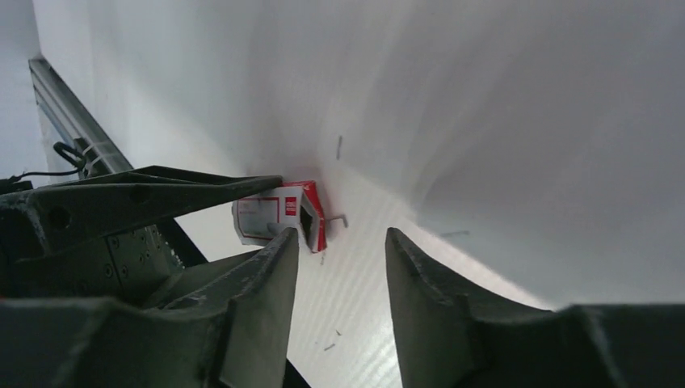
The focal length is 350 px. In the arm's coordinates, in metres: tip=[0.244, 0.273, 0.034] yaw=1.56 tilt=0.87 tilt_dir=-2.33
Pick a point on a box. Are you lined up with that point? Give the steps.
Box: at (283, 208)
Where the gripper would land, going straight down: (380, 214)
Offset right in the picture ≈ -0.053 m
Offset up in the picture ≈ -0.006 m
Picture right, in the arm's axes = (cos(yaw), sin(yaw)) = (cos(1.56), sin(1.56)) = (0.011, 1.000)
Picture up, in the arm's axes = (-sin(yaw), cos(yaw)) = (-1.000, 0.011)
Move = offset right × picture right + offset up × picture up = -0.053 × (0.011, 1.000) + (-0.006) × (-1.000, 0.011) = (0.005, -0.053) m
Target = tip + move = (0.244, 0.273) + (0.005, -0.053) = (0.249, 0.220) m
Length of the move = √(0.005² + (-0.053)²) = 0.053 m
Lined up (within 0.02 m)? 0.053 ≥ 0.02, so no
